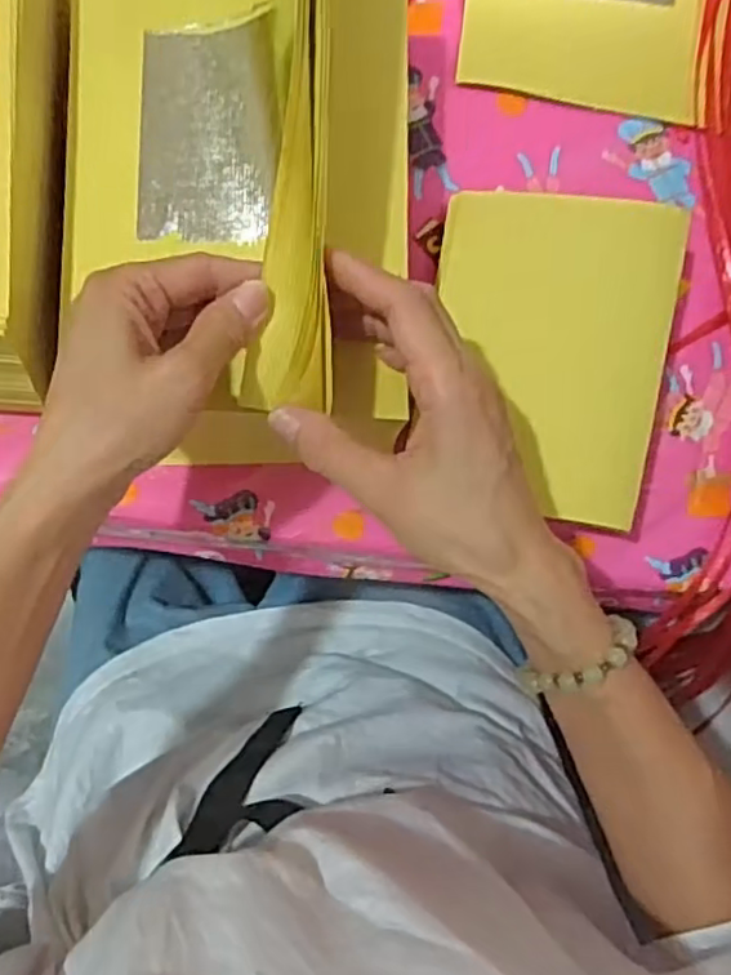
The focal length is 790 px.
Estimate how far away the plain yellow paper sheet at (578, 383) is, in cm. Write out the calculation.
Endpoints: (562, 195), (562, 523)
Actual size ~ 16.9 cm
Apparent size = 523 - 195 = 328 px
Depth = focal length * actual size / apparent size = 790 * 16.9 / 328 = 40.7 cm
